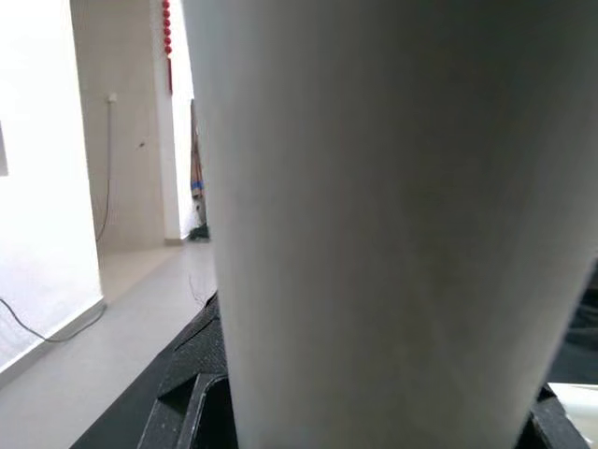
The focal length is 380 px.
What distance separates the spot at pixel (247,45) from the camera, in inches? 1.9
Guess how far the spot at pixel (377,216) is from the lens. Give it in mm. 50
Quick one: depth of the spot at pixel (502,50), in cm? 4.4
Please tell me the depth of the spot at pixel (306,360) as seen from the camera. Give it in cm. 5.7
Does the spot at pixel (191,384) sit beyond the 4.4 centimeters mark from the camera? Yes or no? Yes
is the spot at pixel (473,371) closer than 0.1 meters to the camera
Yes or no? Yes
